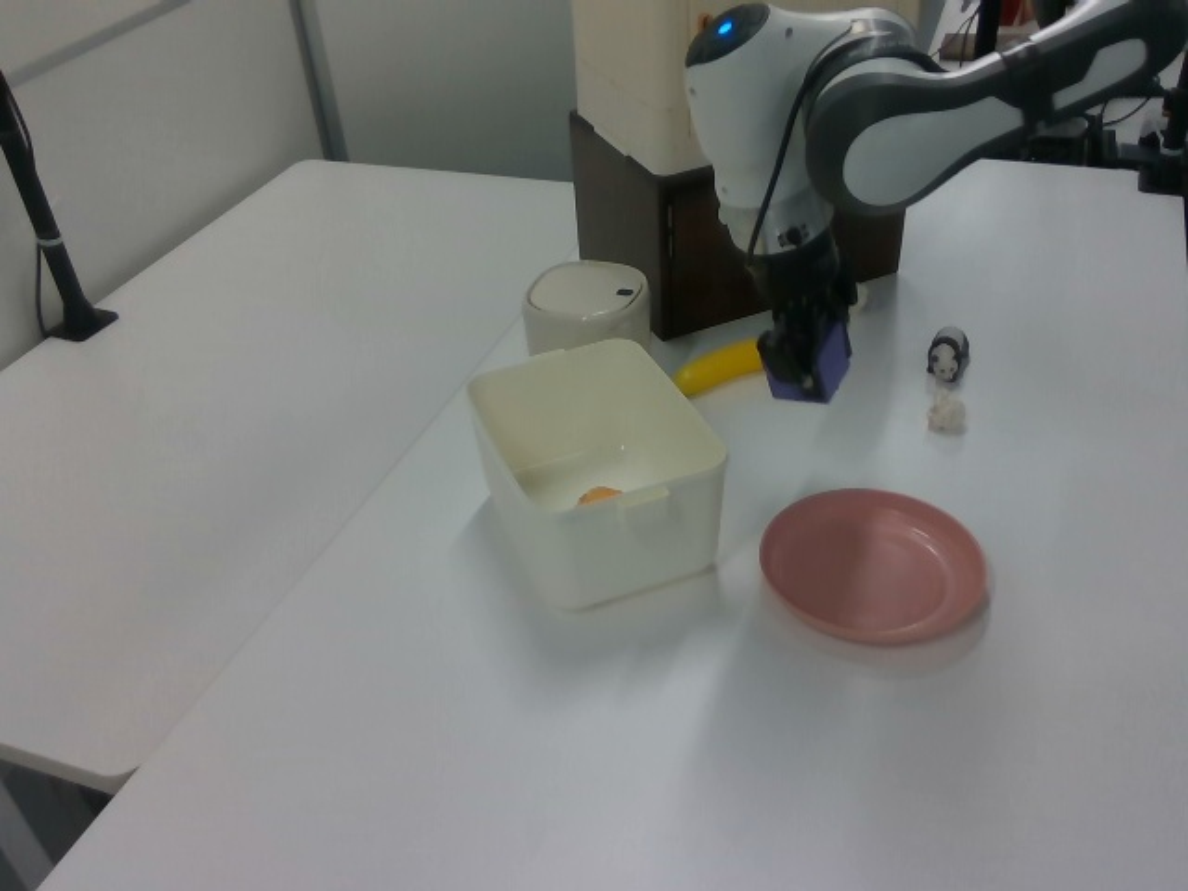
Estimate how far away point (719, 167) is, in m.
0.888
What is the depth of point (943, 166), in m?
0.776
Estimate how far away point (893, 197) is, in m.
0.786
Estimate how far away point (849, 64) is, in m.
0.795
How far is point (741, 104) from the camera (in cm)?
83.2
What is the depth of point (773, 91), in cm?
83.2
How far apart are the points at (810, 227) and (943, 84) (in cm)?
17.9
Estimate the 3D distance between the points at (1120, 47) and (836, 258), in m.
0.280
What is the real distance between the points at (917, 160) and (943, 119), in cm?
3.0
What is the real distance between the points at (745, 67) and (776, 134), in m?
0.059
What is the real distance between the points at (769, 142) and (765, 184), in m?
0.038
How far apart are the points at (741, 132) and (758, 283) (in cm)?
15.9
